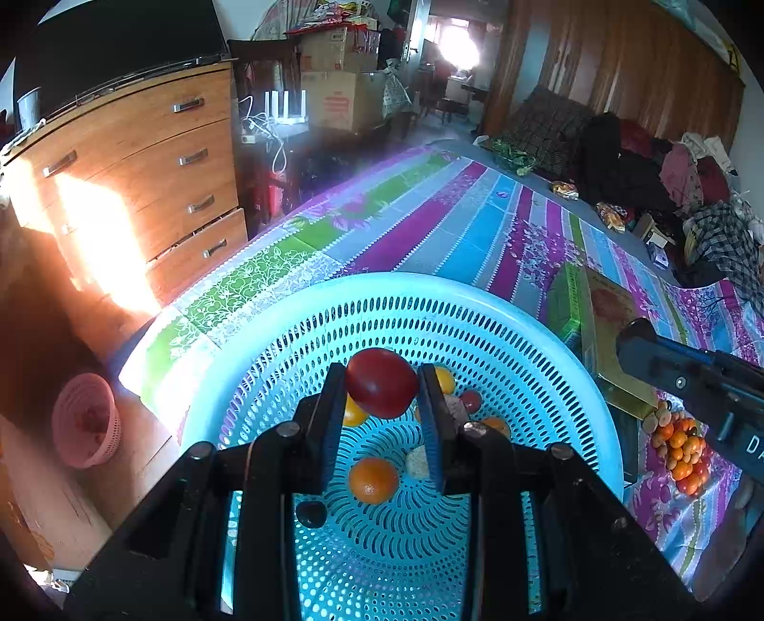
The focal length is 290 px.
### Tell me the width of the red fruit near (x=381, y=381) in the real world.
3.0cm

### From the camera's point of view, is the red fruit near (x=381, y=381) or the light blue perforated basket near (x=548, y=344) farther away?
the light blue perforated basket

